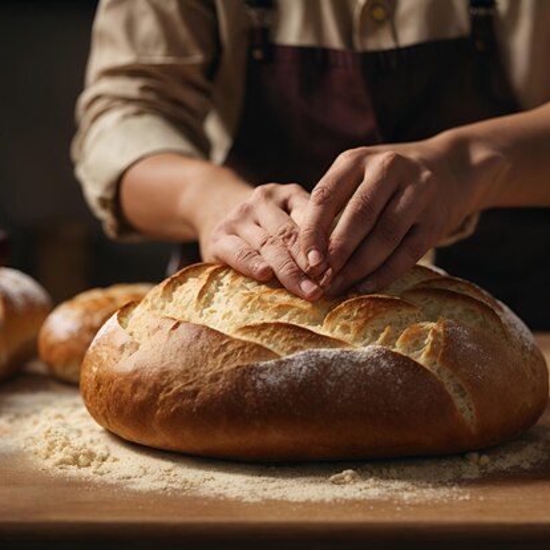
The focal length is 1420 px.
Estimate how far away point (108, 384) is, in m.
1.146
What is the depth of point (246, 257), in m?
1.192
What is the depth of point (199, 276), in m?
1.218
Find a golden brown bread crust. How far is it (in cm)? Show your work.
Position in the image: (315, 368)
Edges: (84, 368), (546, 372)
Span in the image = √((546 - 84)² + (372 - 368)²) = 462 px
Actual span ≈ 36.1 cm
Distance from the camera = focal length × actual span / span in the image = 1420 × 36.1 / 462 = 111.0 cm
